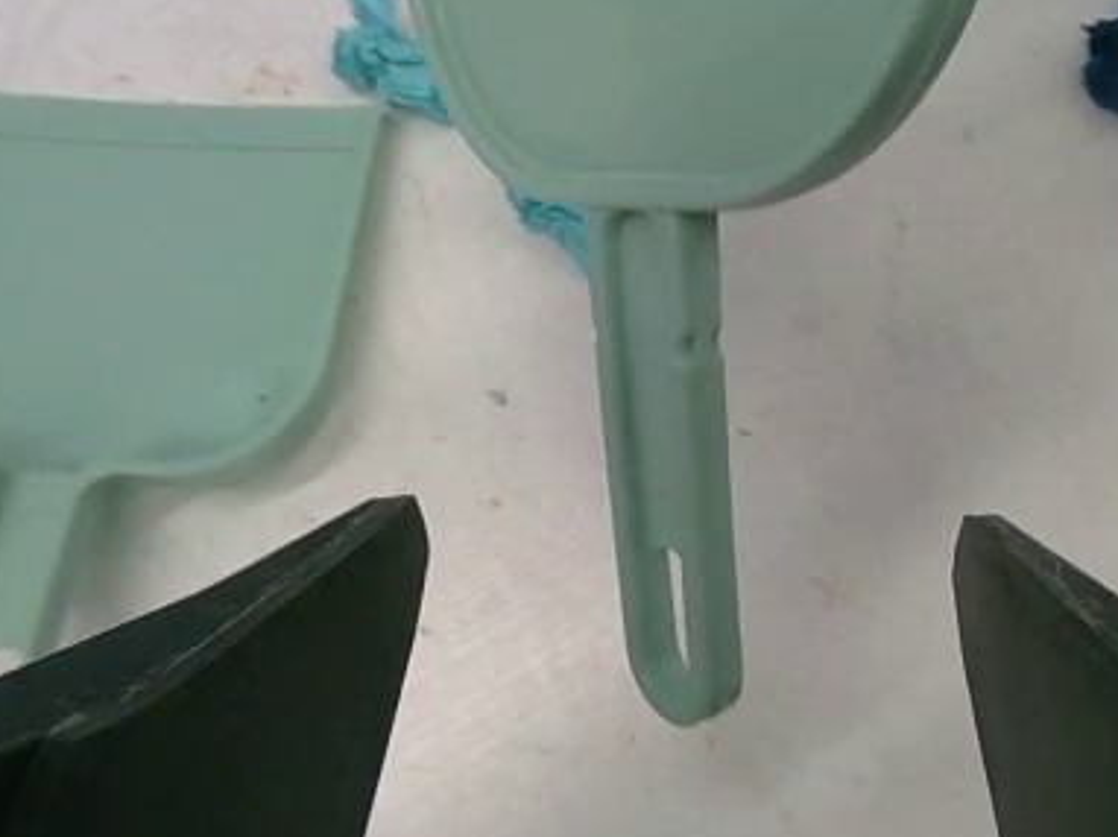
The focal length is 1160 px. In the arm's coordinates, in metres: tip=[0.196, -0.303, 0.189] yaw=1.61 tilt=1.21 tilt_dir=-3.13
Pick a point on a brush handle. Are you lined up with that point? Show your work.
Brush handle: at (671, 537)
Spot straight below the gripper: (679, 571)
Gap right in the picture ≈ -0.001 m
Gap up in the picture ≈ 0.005 m
Picture right, in the arm's axes = (cos(yaw), sin(yaw)) = (cos(1.61), sin(1.61)) = (-0.039, 0.999)
Picture up, in the arm's axes = (-sin(yaw), cos(yaw)) = (-0.999, -0.039)
Move = gap right * picture right + gap up * picture up = -0.001 * (-0.039, 0.999) + 0.005 * (-0.999, -0.039) = (-0.005, -0.001) m
New position = tip + move = (0.196, -0.303) + (-0.005, -0.001) = (0.191, -0.304) m
Distance to move = sqrt((-0.005)^2 + (-0.001)^2) = 0.005 m
Lined up (within 0.02 m)? 0.005 < 0.02, so yes
